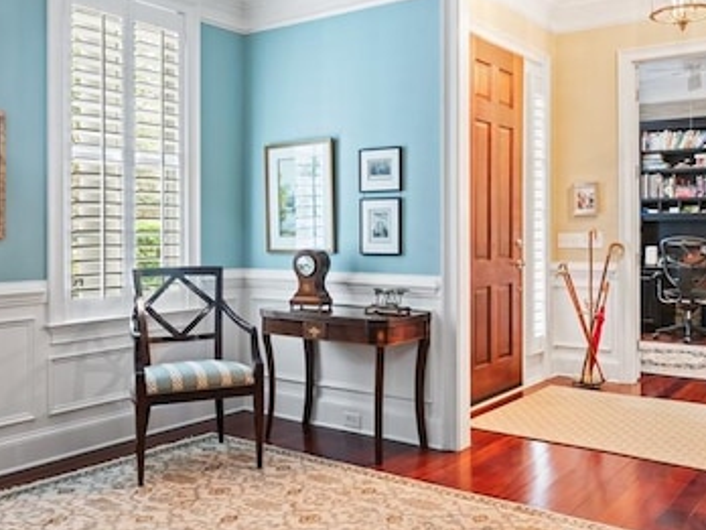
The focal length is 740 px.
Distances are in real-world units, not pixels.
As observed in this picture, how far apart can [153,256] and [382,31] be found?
198 cm

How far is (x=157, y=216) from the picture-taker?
4.66m

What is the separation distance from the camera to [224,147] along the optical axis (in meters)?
5.08

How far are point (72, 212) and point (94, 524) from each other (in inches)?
69.2

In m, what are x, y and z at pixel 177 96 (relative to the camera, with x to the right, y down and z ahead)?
(-1.11, -1.07, 4.74)

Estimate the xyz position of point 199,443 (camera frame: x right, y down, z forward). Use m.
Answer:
(-0.89, 1.04, 4.41)

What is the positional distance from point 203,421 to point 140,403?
1227mm

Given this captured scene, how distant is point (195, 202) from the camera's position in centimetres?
486

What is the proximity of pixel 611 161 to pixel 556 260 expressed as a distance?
36.9 inches

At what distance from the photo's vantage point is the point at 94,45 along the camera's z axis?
4265mm

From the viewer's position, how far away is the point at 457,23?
166 inches

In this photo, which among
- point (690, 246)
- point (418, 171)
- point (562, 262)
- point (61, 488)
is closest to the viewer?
point (61, 488)

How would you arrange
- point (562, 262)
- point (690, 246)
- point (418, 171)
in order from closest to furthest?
point (418, 171), point (562, 262), point (690, 246)

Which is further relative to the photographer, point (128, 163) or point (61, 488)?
point (128, 163)

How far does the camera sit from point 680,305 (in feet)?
29.2

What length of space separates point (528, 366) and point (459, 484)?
2.45 meters

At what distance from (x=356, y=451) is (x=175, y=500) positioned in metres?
1.14

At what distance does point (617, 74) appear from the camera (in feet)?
19.3

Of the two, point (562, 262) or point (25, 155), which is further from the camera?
point (562, 262)

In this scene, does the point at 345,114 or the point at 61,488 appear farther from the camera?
the point at 345,114

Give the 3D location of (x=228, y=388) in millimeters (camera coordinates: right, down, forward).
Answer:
(-642, 639, 3888)

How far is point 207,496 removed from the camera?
3.54 m

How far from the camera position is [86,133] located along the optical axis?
13.9ft
